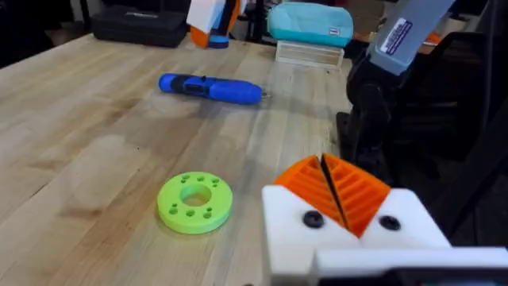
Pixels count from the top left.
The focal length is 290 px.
To fit around the lime-green disc, the fingers should spread eighty-six millimetres.
From the viewpoint of this photo, the lime-green disc is three hundred sixty millimetres away.
